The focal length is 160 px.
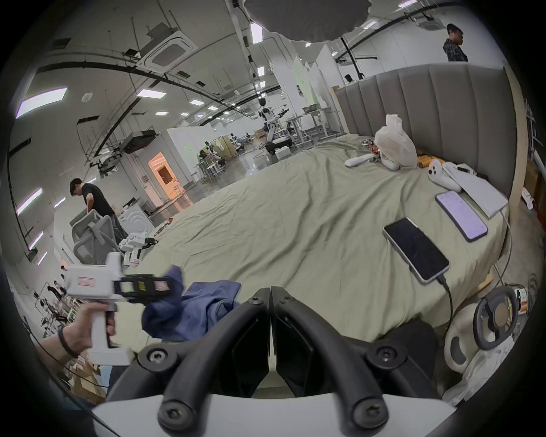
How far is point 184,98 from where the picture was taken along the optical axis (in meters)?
5.277

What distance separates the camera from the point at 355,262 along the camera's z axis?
270 mm

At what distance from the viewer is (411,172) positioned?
15.16 inches

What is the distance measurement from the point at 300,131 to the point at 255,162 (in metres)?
1.544

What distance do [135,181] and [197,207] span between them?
24.706 ft

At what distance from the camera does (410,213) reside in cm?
28.6

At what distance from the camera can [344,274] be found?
0.864 feet

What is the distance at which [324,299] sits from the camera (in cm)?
24.2

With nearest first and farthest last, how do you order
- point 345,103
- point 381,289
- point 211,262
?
1. point 381,289
2. point 211,262
3. point 345,103

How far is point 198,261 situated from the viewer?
1.627 feet

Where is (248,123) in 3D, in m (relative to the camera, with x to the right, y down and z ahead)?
(-1.086, -4.248, 6.327)

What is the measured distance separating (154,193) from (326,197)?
8.337 m

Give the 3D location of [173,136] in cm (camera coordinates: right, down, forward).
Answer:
(-436.0, -359.5, 562.3)

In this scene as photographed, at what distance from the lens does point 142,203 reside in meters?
5.930

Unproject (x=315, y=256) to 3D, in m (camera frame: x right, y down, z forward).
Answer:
(0.089, 0.079, 0.326)

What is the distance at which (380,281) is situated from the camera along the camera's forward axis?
0.217 metres

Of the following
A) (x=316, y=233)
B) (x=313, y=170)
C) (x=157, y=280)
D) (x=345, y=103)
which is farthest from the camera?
(x=345, y=103)

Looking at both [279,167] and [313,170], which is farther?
[279,167]

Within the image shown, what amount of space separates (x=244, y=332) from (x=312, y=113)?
4.498 m

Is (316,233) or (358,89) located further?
(358,89)

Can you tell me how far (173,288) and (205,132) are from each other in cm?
808.6

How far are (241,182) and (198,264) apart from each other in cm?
71.0

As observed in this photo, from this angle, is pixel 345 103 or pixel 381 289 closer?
pixel 381 289
